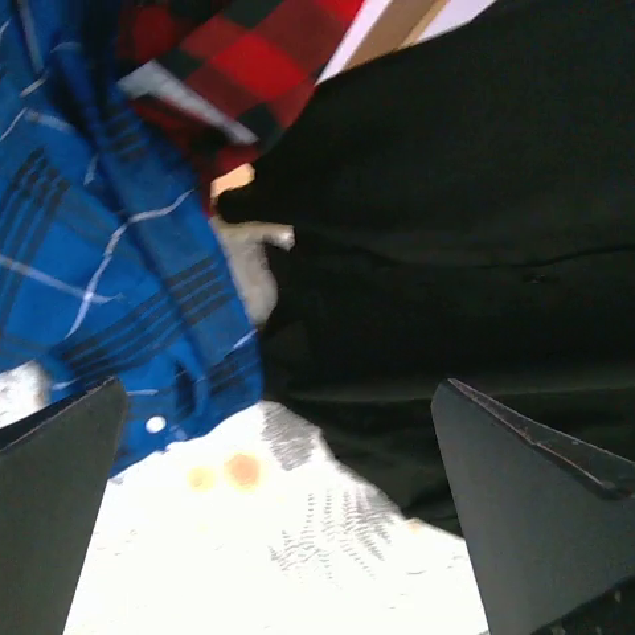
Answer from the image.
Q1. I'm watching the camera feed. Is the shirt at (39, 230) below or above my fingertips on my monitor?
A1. The shirt at (39, 230) appears above the fingertips in the picture.

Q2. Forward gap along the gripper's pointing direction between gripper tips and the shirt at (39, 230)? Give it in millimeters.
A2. The shirt at (39, 230) is 169 millimeters ahead.

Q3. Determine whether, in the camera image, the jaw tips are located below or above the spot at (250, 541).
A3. In the camera image, the jaw tips are above the spot at (250, 541).

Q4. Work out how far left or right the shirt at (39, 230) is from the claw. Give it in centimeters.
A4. Maybe 15.3 centimeters left.

